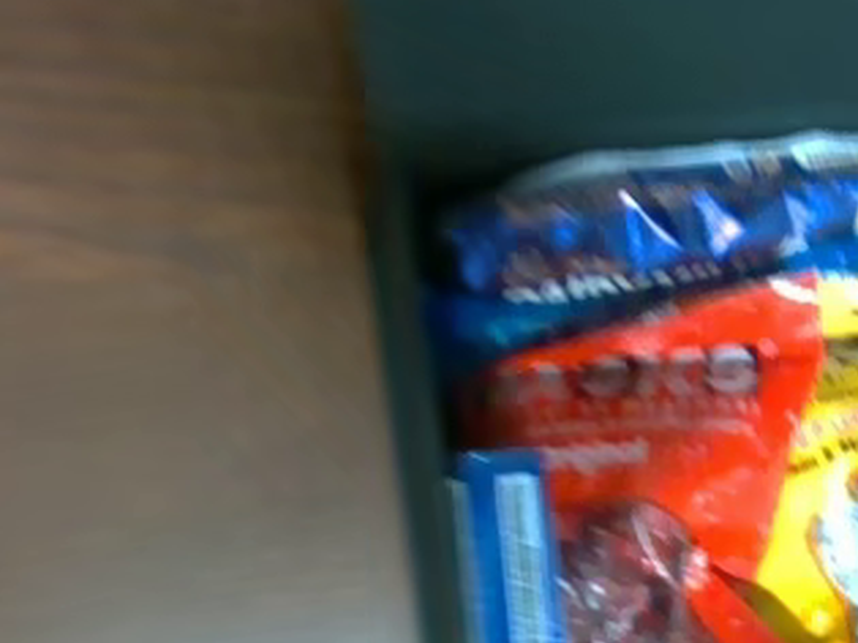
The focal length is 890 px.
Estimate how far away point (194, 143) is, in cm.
26.8
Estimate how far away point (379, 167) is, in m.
0.21
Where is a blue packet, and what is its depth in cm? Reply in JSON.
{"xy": [505, 535], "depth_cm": 20.4}
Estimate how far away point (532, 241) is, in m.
0.22
